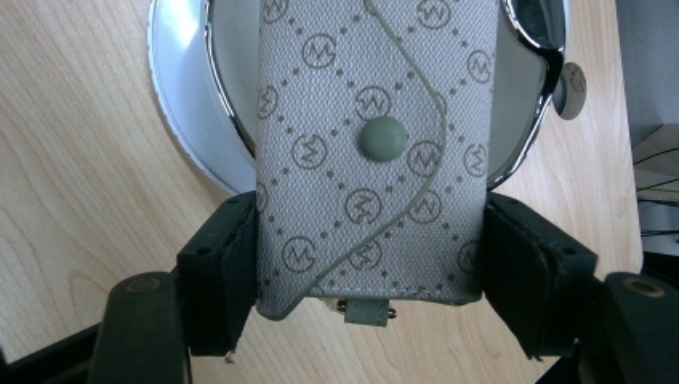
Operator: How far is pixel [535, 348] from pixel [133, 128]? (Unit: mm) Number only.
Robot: 177
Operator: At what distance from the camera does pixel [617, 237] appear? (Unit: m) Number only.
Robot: 0.369
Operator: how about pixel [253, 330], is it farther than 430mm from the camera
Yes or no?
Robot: No
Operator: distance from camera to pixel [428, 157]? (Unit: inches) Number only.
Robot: 3.2
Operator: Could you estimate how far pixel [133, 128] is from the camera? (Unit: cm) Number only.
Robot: 16.4
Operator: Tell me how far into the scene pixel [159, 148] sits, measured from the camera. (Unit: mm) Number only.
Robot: 170
